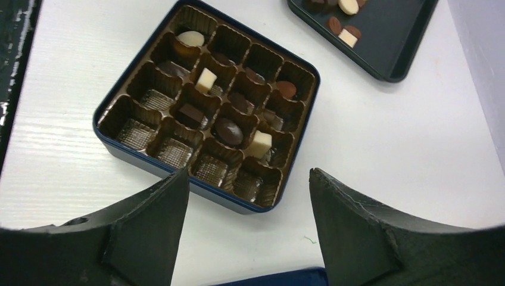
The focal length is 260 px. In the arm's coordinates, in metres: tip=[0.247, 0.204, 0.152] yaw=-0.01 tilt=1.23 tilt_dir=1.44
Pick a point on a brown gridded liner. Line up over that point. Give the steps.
Brown gridded liner: pixel (139, 122)
Spot straight below the gripper: (217, 192)
Gap right in the image ~ -0.078 m
Gap up in the image ~ 0.077 m
Image right, in the arm's axes = (cos(yaw), sin(yaw)) = (cos(-0.01), sin(-0.01)) = (1.000, -0.010)
Image up, in the arm's axes = (-sin(yaw), cos(yaw)) = (0.010, 1.000)
Move = gap right * image right + gap up * image up = -0.078 * (1.000, -0.010) + 0.077 * (0.010, 1.000) = (-0.077, 0.078) m
New position = tip + move = (0.247, 0.204) + (-0.077, 0.078) = (0.170, 0.282) m
Length of the move = sqrt((-0.077)**2 + 0.078**2) = 0.110 m
Lined up to begin with (within 0.02 m)? 0.110 >= 0.02, so no
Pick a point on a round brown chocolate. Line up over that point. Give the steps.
Round brown chocolate: pixel (228, 130)
Spot straight below the gripper: (217, 192)
Gap right in the image ~ 0.016 m
Gap up in the image ~ 0.072 m
Image right, in the arm's axes = (cos(yaw), sin(yaw)) = (cos(-0.01), sin(-0.01)) = (1.000, -0.010)
Image up, in the arm's axes = (-sin(yaw), cos(yaw)) = (0.010, 1.000)
Move = gap right * image right + gap up * image up = 0.016 * (1.000, -0.010) + 0.072 * (0.010, 1.000) = (0.017, 0.072) m
New position = tip + move = (0.247, 0.204) + (0.017, 0.072) = (0.264, 0.276) m
Length of the move = sqrt(0.017**2 + 0.072**2) = 0.074 m
Lined up to begin with (within 0.02 m)? 0.074 >= 0.02, so no
